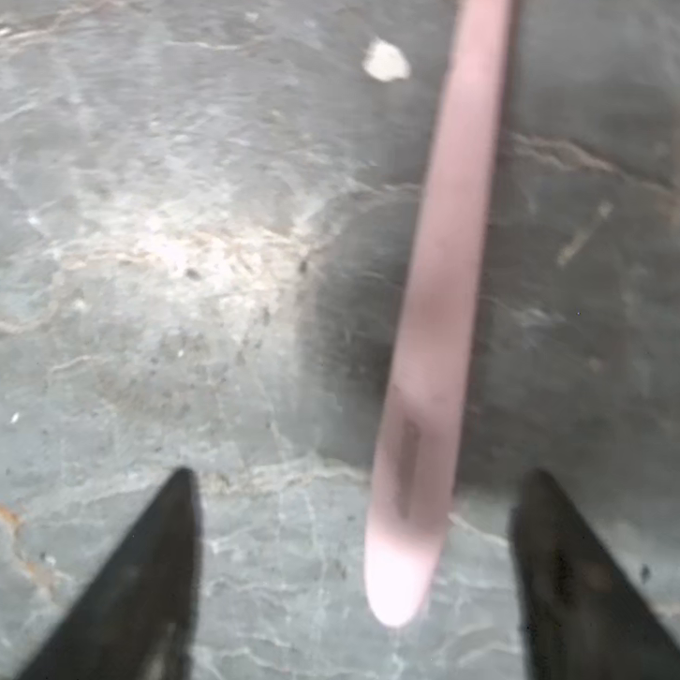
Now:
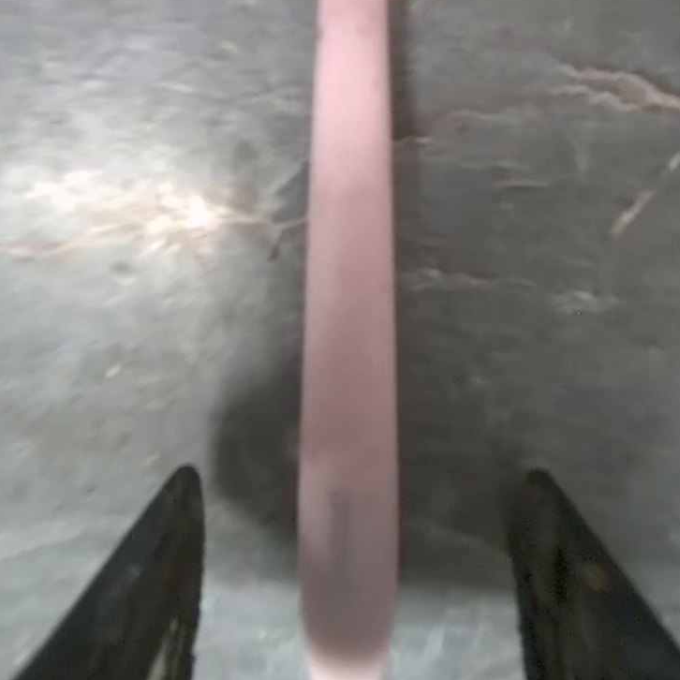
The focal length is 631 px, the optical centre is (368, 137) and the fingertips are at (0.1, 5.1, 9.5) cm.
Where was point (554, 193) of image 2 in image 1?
[511, 230]
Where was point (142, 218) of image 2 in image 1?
[209, 236]
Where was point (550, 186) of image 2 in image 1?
[508, 225]
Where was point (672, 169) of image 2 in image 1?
[603, 215]
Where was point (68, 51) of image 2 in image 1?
[166, 114]
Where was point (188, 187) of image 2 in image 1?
[243, 215]
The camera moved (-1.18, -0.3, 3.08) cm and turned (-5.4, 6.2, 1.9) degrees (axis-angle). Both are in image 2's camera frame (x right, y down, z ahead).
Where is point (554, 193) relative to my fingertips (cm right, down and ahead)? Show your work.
Match in image 1: (511, 230)
Lens distortion: small
Corrected for the turn = (511, 230) rotated by (5.4, -6.2, -1.9) degrees = (442, 165)
Shift in x = 442 - 554 = -112 px
Pixels from centre = 442 - 368 = 74 px
Depth = (focal length × move right - pixels from centre × move ahead) / shift = (631 × (-1.18) - 74 × 3.08) / (-112) = (-744.58 - 227.92) / (-112) = -972.5 / (-112) = 8.7 cm
Right of the camera = (x - centre x) × depth / focal length = (554 - 368) × 8.7 / 631 = 2.6 cm
Down from the camera = (y - centre y) × depth / focal length = (193 - 137) × 8.7 / 631 = 0.8 cm
Offset = (right, down, depth) - fingertips = (2.6, 0.8, 8.7) - (0.1, 5.1, 9.5) = (2.5, -4.3, -0.8) cm
Between the fingers? no
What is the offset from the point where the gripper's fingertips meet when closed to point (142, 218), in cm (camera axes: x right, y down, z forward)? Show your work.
Match in image 1: (209, 236)
Lens distortion: small, but non-square pixels can throw off triangulation
Estimated depth ≈ 9.2 cm
Right of the camera = (x - centre x) × depth / focal length = (142 - 368) × 9.2 / 631 = -3.3 cm
Down from the camera = (y - centre y) × depth / focal length = (218 - 137) × 9.2 / 631 = 1.2 cm
Offset = (right, down, depth) - fingertips = (-3.3, 1.2, 9.2) - (0.1, 5.1, 9.5) = (-3.4, -3.9, -0.3) cm
Between the fingers? no
